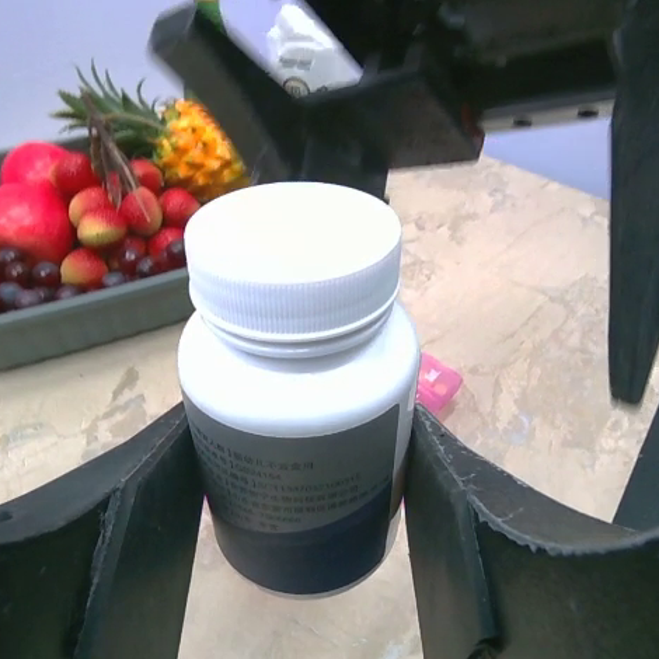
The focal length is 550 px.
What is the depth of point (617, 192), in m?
0.12
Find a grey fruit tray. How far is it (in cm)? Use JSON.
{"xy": [10, 340], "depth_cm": 37.7}
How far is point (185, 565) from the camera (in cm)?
12.0
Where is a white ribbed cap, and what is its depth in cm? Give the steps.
Position in the image: (290, 260)
Endpoints: (188, 262), (400, 262)
Size in pixels = 400 - 188 = 212 px
True size ≈ 3.5 cm
Depth = focal length * true size / size in pixels = 550 * 3.5 / 212 = 9.1 cm
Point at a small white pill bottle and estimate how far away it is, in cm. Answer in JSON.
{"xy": [300, 349], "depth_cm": 9.0}
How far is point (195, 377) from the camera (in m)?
0.10
